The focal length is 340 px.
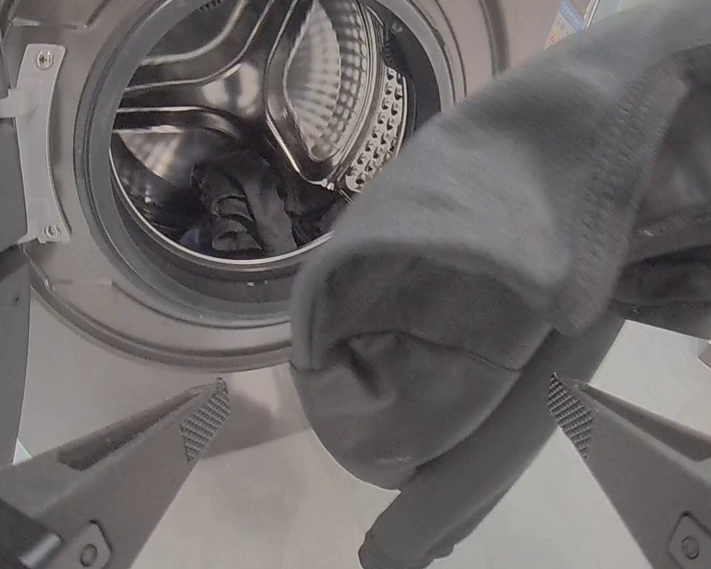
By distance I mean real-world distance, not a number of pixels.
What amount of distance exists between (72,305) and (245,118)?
35.9cm

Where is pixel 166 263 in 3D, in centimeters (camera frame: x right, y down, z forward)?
(-17.5, -1.4, 29.7)

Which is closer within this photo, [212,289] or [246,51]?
[212,289]

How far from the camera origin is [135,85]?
0.368 meters

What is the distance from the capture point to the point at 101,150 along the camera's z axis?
0.175 meters

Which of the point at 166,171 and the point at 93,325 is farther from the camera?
the point at 166,171

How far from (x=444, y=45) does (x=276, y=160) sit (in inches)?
12.90

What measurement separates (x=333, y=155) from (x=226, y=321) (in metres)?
0.397

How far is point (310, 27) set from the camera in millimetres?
413

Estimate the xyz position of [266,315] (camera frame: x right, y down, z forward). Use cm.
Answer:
(-8.9, 3.3, 34.3)

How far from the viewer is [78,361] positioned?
262 mm

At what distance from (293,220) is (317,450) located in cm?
38.8

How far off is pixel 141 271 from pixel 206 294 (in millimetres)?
65

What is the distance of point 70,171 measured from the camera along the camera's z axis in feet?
0.571

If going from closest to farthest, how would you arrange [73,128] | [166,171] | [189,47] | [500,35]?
1. [73,128]
2. [500,35]
3. [189,47]
4. [166,171]

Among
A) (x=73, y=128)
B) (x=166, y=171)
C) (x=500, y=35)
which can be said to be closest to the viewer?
(x=73, y=128)

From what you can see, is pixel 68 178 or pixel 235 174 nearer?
pixel 68 178

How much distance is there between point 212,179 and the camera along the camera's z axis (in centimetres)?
38.6

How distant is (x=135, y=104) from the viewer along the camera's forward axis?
38.5 cm

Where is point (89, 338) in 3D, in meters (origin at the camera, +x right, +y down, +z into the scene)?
(-0.225, 0.055, 0.254)

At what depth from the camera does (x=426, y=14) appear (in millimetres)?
208

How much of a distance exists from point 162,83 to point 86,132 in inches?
11.74

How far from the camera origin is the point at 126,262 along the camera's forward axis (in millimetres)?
234
